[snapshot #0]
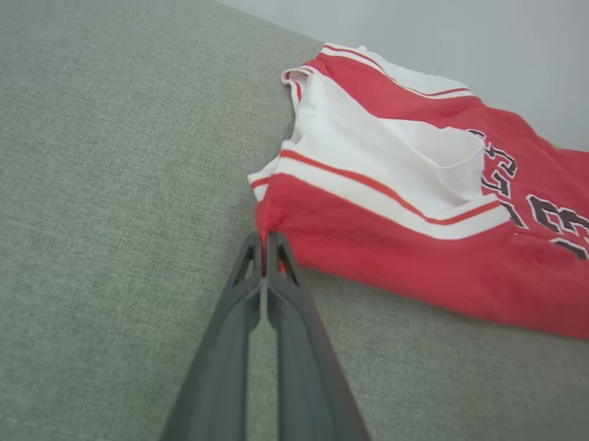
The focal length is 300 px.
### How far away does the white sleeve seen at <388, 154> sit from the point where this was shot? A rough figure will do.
The white sleeve seen at <388, 154> sits about 17 cm away.

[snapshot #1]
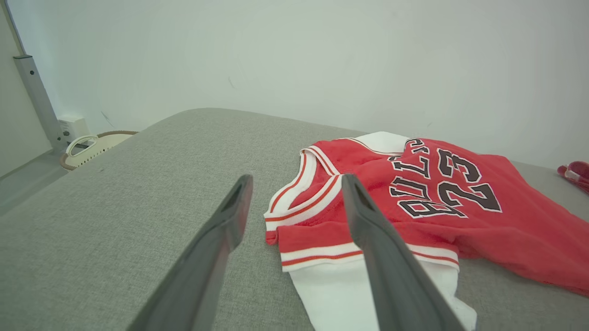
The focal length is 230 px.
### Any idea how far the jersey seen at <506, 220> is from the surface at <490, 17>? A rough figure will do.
About 49 cm.

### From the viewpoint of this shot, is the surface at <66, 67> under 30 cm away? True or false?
False

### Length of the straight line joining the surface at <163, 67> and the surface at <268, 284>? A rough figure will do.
Close to 68 cm.

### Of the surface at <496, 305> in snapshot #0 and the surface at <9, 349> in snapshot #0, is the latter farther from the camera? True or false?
False

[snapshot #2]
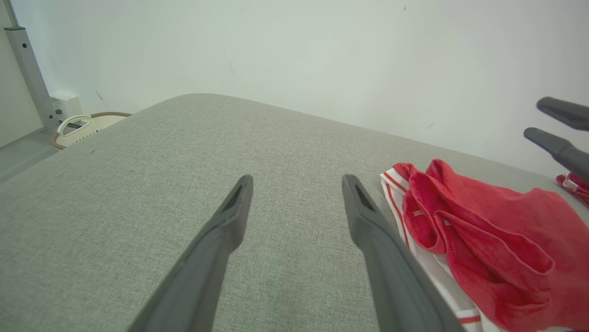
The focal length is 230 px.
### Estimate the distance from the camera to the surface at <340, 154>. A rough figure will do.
Its depth is about 31 cm.

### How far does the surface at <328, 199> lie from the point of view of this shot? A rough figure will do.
23 cm, roughly.

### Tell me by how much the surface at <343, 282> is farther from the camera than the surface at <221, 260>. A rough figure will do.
The gap is 10 cm.

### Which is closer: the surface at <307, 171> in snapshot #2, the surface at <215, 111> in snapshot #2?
Should be the surface at <307, 171> in snapshot #2.

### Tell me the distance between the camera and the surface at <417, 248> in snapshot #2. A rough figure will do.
About 20 cm from the camera.

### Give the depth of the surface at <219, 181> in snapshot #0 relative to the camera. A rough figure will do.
Approximately 14 cm.

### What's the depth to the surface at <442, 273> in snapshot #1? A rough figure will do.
Roughly 17 cm.

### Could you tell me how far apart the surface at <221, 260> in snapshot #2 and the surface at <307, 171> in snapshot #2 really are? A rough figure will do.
About 20 cm, straight-line.

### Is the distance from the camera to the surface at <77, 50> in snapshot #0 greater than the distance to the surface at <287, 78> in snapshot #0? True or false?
False

